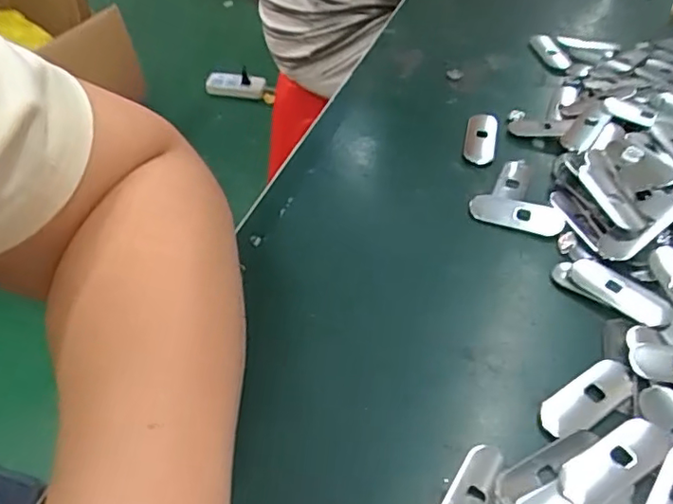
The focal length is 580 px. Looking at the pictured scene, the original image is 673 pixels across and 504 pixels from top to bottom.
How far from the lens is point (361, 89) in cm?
41.0

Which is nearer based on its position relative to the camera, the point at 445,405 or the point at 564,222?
the point at 445,405

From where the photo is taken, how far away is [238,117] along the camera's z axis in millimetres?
1689

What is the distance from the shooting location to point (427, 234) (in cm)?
32.5

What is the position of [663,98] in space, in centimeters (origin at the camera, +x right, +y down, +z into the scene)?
(21.0, -9.9, 37.3)

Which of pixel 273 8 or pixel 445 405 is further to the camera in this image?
pixel 273 8

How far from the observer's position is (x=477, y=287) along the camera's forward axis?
298 mm

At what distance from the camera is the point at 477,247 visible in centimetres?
31.9

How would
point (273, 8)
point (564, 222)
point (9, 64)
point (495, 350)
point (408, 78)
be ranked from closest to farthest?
point (9, 64)
point (495, 350)
point (564, 222)
point (408, 78)
point (273, 8)

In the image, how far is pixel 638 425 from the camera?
0.788 ft

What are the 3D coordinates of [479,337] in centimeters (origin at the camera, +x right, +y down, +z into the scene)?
(6.8, 4.1, 27.7)

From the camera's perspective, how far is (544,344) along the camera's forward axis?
27.4 cm

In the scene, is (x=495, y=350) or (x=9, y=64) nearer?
(x=9, y=64)

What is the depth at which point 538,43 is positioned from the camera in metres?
0.443

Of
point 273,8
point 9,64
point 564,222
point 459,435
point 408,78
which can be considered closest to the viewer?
point 9,64

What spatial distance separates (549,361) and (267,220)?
0.165m

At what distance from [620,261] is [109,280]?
0.245 m

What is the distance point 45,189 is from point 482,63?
33.7cm

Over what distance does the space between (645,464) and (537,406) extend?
4.5 centimetres

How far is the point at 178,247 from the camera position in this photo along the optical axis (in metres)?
0.240

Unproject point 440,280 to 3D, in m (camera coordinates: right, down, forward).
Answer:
(0.054, 0.015, 0.302)

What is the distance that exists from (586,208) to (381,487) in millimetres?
196

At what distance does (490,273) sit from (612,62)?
22.9 cm
